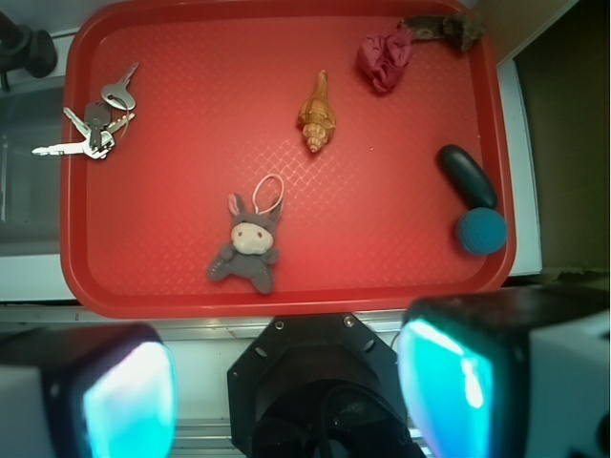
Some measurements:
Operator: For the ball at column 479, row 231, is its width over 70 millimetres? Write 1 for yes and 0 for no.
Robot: 0
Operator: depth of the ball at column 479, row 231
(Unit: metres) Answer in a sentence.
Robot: The camera sees the ball at column 479, row 231 at a depth of 0.259 metres.
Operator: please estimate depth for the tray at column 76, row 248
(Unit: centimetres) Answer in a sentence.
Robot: In this image, the depth of the tray at column 76, row 248 is roughly 27.0 centimetres.
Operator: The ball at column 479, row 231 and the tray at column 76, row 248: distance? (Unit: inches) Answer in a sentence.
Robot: The segment joining the ball at column 479, row 231 and the tray at column 76, row 248 has a length of 13.8 inches.
